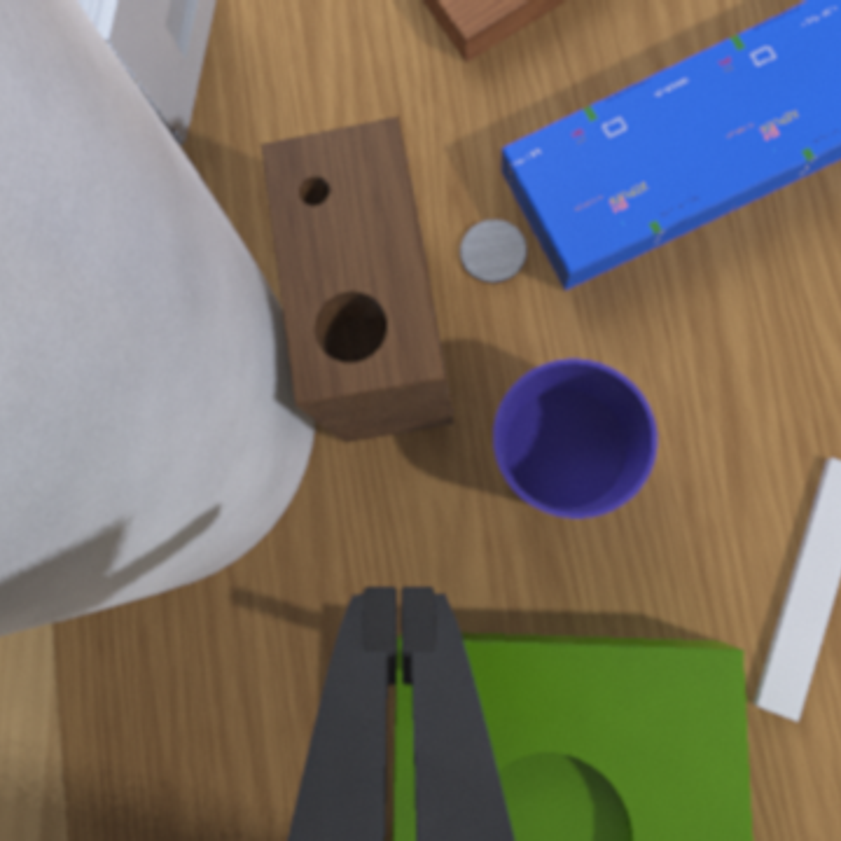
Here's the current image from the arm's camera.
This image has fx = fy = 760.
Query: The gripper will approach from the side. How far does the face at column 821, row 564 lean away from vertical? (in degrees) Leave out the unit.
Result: 90
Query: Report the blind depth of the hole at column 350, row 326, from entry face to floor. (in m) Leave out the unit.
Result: 0.022
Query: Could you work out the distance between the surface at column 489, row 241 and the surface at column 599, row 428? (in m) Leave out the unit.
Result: 0.074
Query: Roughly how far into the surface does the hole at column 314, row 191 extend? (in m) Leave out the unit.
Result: 0.008
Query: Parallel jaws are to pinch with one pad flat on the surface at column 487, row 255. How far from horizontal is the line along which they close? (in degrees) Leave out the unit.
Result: 90
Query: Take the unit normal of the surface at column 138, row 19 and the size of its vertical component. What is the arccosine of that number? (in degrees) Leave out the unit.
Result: 90
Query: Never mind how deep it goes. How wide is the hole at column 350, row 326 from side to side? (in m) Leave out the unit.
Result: 0.019
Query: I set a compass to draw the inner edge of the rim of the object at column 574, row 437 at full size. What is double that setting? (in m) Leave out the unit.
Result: 0.044
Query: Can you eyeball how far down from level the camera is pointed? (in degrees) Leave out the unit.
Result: 80
